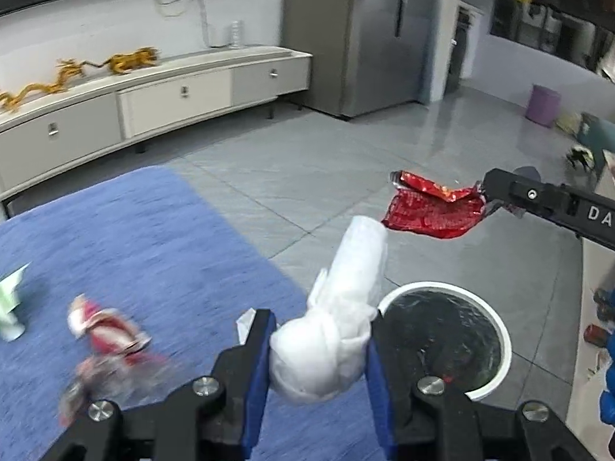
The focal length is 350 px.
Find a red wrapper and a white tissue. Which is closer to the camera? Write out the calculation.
Red wrapper: pixel (428, 209), depth ~ 21.1 cm
White tissue: pixel (316, 351), depth ~ 9.9 cm
Comparison: 9.9 < 21.1
Answer: white tissue
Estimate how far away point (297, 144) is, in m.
1.727
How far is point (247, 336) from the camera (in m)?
0.100
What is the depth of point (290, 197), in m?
1.325
